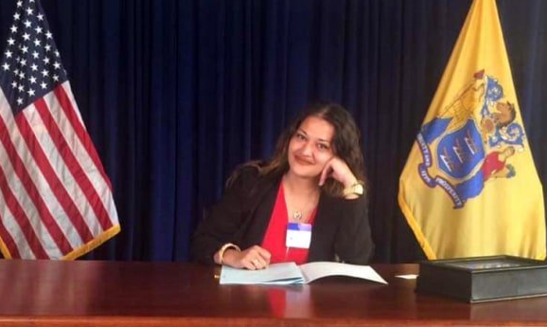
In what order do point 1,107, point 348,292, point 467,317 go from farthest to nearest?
point 1,107
point 348,292
point 467,317

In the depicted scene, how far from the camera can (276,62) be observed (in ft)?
9.57

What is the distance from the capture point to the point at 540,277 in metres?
1.49

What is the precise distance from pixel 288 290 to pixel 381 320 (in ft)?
1.06

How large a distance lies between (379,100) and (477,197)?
0.69m

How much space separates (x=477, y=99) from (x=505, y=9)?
62 centimetres

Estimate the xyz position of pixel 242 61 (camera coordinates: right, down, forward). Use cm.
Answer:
(-16, -53, 294)

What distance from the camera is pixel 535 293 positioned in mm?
1487

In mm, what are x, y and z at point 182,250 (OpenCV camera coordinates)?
(-476, 453, 2976)

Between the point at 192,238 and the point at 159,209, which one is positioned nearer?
the point at 192,238

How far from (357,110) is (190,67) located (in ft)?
2.90

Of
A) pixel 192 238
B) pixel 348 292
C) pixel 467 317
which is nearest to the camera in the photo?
pixel 467 317

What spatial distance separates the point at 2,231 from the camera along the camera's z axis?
260 cm

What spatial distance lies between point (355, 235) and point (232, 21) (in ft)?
4.64

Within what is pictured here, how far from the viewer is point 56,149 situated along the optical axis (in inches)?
105

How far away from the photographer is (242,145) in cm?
296

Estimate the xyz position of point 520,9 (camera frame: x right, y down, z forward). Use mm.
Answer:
(1252, -785, 2939)

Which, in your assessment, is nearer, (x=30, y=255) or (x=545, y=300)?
(x=545, y=300)

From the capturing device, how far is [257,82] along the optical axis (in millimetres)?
2954

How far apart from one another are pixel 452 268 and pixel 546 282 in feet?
0.86

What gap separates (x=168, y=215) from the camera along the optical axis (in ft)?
9.65

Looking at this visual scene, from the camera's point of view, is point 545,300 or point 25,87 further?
point 25,87

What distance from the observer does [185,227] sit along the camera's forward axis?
296 centimetres
